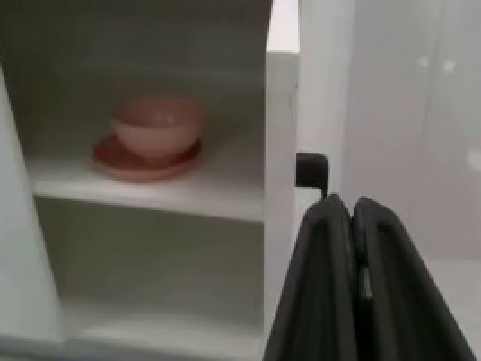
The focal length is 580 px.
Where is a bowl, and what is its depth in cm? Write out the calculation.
Pixel: (151, 132)
Edge pixels: (113, 130), (201, 130)
Size in the image = 201 - 113 = 88 px
Physical size: about 13.3 cm
Depth = focal length * physical size / size in the image = 580 * 13.3 / 88 = 87.7 cm
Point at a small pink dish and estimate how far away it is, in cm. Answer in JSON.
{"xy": [115, 160], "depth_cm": 89.9}
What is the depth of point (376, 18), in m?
1.215
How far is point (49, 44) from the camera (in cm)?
122.6
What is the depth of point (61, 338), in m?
1.024
